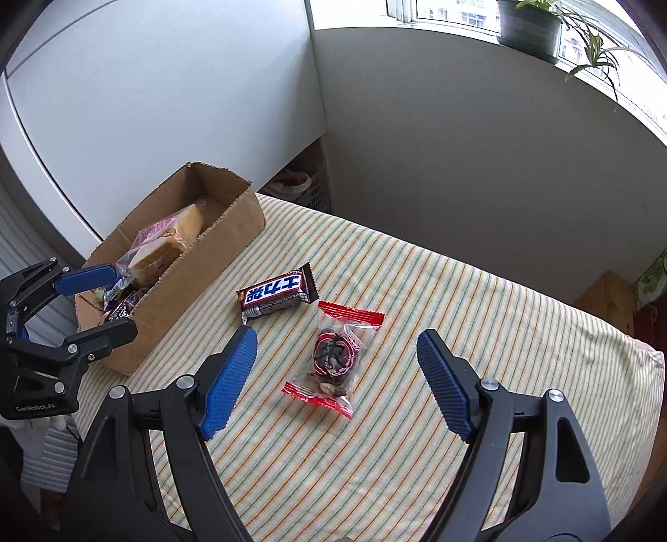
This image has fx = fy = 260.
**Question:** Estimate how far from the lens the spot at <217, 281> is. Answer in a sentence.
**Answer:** The depth of the spot at <217, 281> is 26.1 centimetres.

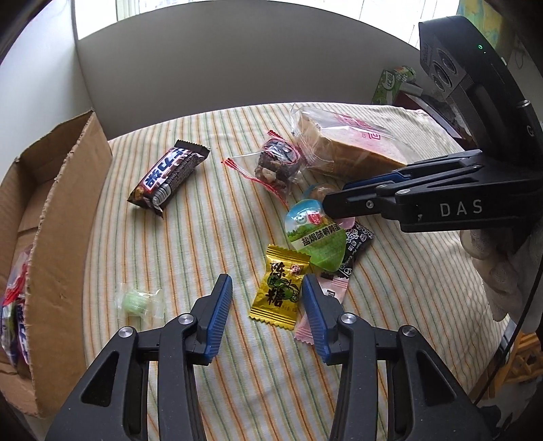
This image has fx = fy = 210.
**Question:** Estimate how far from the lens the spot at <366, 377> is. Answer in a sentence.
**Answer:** The depth of the spot at <366, 377> is 4.5 centimetres.

